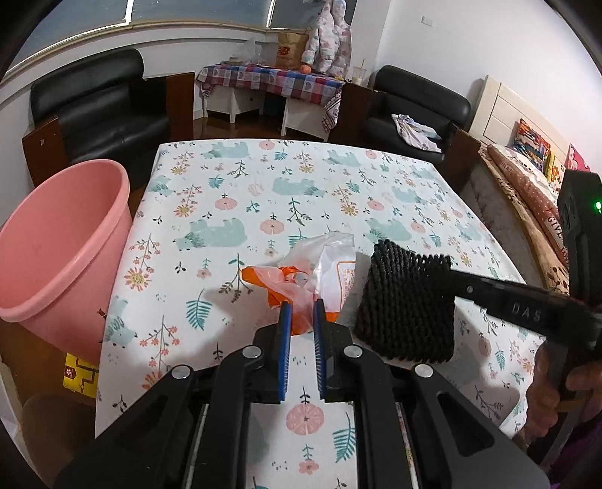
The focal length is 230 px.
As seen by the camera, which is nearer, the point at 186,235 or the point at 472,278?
the point at 472,278

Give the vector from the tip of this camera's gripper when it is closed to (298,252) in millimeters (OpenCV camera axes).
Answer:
(-2, -32, 15)

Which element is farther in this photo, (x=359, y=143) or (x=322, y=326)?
(x=359, y=143)

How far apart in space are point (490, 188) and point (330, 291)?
1.115 m

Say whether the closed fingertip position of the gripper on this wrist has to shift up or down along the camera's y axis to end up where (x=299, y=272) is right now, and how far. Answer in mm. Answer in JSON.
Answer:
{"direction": "up", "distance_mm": 21}

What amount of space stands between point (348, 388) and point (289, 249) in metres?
0.150

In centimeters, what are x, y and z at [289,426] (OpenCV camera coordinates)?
(-0.7, 10.4, 10.6)

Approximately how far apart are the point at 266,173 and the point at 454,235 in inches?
10.71

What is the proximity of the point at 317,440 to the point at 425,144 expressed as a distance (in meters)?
1.434

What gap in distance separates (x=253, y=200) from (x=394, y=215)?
17.3 cm

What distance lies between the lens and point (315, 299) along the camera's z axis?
0.123m

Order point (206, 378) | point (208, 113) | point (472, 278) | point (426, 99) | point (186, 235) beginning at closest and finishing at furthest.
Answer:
point (206, 378)
point (472, 278)
point (186, 235)
point (426, 99)
point (208, 113)

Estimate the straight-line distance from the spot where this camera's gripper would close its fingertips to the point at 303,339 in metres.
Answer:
0.033

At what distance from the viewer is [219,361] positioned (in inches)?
5.02

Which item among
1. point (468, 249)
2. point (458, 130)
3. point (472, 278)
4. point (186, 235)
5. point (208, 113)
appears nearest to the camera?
point (472, 278)

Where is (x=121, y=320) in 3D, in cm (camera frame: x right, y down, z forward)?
(-12.5, 5.0, 11.8)

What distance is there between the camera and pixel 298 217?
238 millimetres

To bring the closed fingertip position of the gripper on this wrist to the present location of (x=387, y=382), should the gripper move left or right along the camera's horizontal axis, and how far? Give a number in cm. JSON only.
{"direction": "right", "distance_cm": 2.7}

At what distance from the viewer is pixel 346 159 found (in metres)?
0.353

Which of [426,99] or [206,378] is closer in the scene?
[206,378]

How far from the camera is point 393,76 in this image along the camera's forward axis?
4.451 ft

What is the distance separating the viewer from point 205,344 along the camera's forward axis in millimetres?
133

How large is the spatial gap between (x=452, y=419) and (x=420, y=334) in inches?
4.17

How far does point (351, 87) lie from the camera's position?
113.2 cm

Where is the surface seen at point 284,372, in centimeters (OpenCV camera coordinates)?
(-0.6, 4.5, 7.4)

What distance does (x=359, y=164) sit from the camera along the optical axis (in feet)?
1.162

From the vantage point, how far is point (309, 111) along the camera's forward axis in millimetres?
1435
